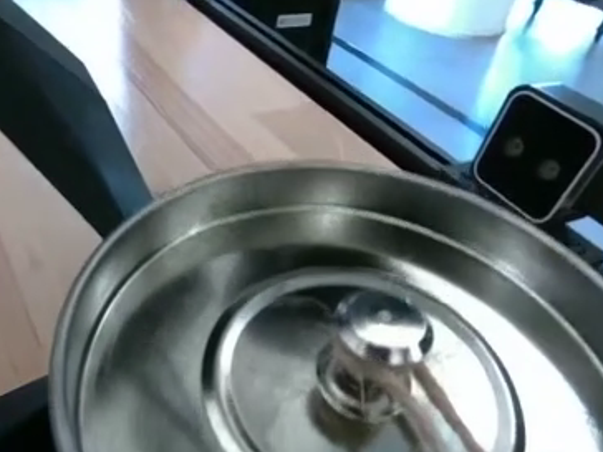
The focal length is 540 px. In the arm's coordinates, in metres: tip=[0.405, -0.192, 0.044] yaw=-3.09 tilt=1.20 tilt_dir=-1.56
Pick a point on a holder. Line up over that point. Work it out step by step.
Holder: at (380, 366)
Where the gripper would land: (301, 382)
Gap right in the image ≈ 0.005 m
Gap up in the image ≈ -0.020 m (measured in the arm's xy plane; from this camera angle, the point appears above the landing spot)
Image right, in the arm's axes = (cos(yaw), sin(yaw)) = (cos(-3.09), sin(-3.09)) = (-0.999, -0.052)
Image up, in the arm's axes = (-sin(yaw), cos(yaw)) = (0.052, -0.999)
Move = gap right × image right + gap up × image up = 0.005 × (-0.999, -0.052) + (-0.020) × (0.052, -0.999) = (-0.006, 0.020) m
Target = tip + move = (0.405, -0.192) + (-0.006, 0.020) = (0.399, -0.172) m
Length of the move = √((-0.006)² + 0.020²) = 0.021 m
Lined up before moving (within 0.02 m)? 0.021 ≥ 0.02, so no
